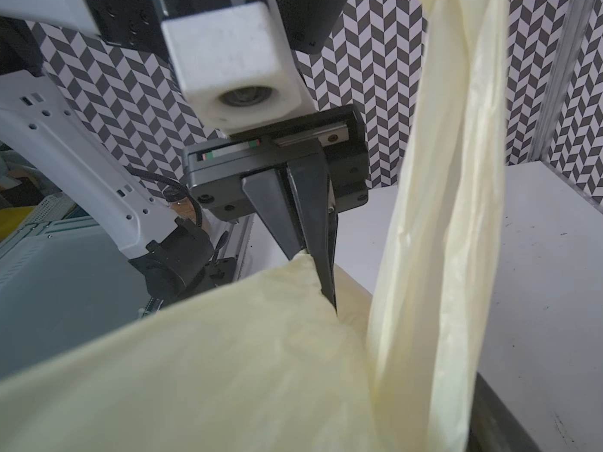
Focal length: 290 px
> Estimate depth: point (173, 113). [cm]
66.3 centimeters
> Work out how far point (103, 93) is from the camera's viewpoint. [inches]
25.8 inches
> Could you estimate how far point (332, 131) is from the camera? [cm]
16.5 centimeters
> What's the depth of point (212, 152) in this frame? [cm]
16.5 centimeters
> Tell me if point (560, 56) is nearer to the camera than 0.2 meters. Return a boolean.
false
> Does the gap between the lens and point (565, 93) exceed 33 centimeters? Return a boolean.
true
